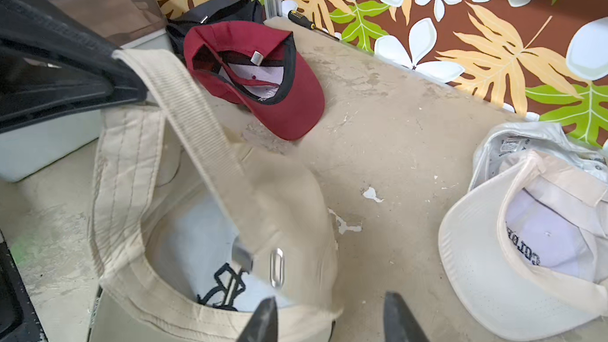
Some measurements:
Q1. How far is the strap at (200, 136) from where the fingertips are (millimeters)?
A1. approximately 81 millimeters

